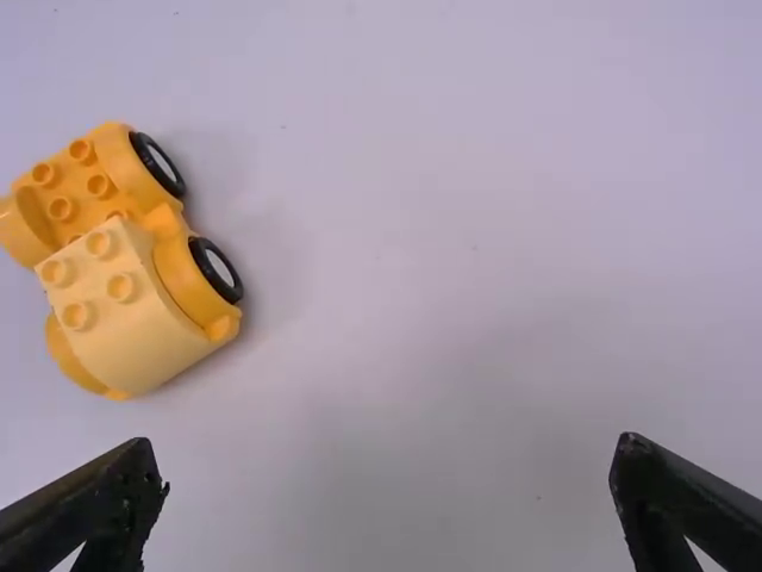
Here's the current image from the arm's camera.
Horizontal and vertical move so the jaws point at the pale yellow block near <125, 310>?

left 7.9 cm, then up 0.6 cm

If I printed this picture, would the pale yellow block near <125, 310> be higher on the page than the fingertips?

yes

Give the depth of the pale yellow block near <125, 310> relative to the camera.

14.1 cm

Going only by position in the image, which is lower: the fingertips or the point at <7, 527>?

the point at <7, 527>

